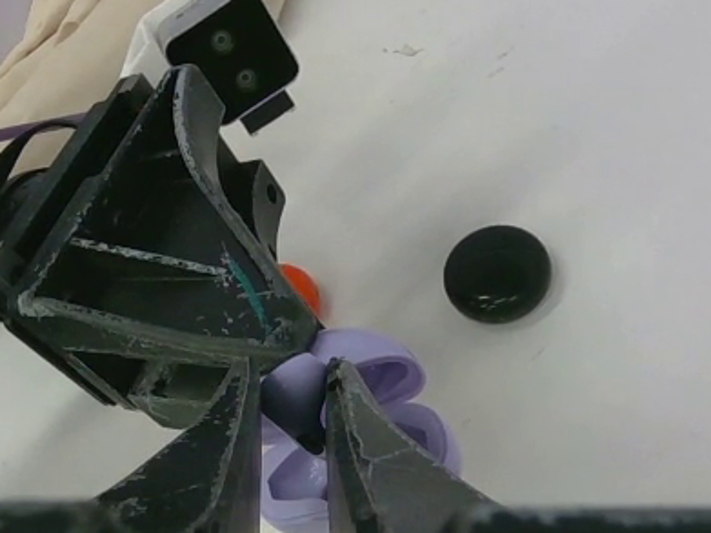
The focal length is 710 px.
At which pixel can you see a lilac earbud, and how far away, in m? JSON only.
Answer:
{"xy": [306, 393], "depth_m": 0.138}

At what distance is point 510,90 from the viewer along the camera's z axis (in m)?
0.41

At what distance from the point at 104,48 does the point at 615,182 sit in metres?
0.33

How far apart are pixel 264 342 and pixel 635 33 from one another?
1.073 ft

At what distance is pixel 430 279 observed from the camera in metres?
0.36

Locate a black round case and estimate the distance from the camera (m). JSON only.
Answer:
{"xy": [497, 273], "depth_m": 0.327}

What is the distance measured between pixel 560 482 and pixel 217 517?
0.24 m

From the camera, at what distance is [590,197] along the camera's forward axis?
0.35m

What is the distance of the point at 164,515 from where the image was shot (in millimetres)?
69

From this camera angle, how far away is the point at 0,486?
38.5cm

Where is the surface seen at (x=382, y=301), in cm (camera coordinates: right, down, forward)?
(1.3, 1.8, 36.1)

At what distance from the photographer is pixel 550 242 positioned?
34.6 cm

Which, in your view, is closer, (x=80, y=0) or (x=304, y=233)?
(x=304, y=233)

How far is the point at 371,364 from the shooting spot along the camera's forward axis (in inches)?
6.11

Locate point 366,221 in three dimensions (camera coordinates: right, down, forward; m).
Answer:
(0.006, -0.025, 0.394)

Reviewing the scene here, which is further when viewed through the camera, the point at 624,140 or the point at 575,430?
the point at 624,140

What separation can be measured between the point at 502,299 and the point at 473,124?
12.7 cm

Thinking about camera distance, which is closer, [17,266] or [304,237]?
[17,266]

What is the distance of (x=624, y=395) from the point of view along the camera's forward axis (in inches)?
11.55
